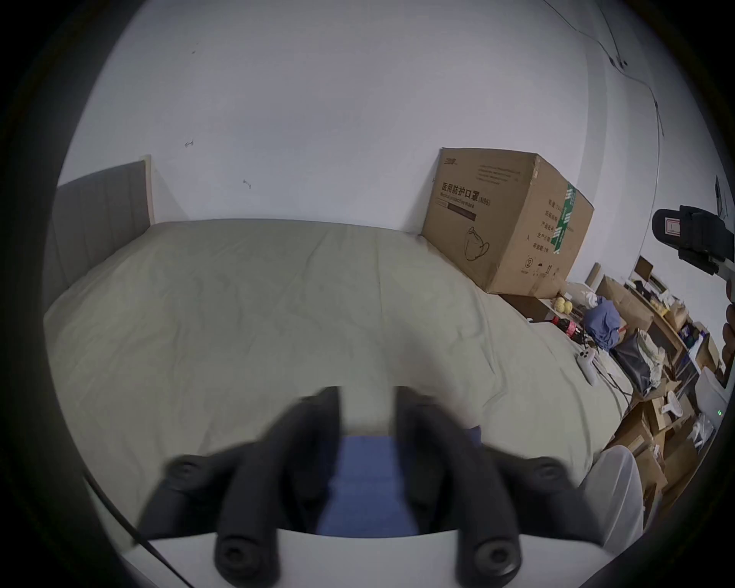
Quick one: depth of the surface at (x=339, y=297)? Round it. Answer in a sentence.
The distance from the camera to the surface at (x=339, y=297) is 49 centimeters.
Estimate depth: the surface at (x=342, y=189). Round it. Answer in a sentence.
The camera is separated from the surface at (x=342, y=189) by 96 centimeters.
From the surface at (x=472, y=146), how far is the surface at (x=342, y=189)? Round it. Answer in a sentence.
The segment joining the surface at (x=472, y=146) and the surface at (x=342, y=189) has a length of 77 centimeters.
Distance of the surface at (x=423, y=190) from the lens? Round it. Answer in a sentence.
Along the camera's viewing axis, the surface at (x=423, y=190) is 104 centimeters out.
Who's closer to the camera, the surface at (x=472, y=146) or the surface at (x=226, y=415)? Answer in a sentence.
Between the surface at (x=472, y=146) and the surface at (x=226, y=415), the one closer to the camera is the surface at (x=226, y=415).
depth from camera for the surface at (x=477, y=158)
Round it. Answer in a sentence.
In camera coordinates, the surface at (x=477, y=158) has a depth of 69 centimeters.
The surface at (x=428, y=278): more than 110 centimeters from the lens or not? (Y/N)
N
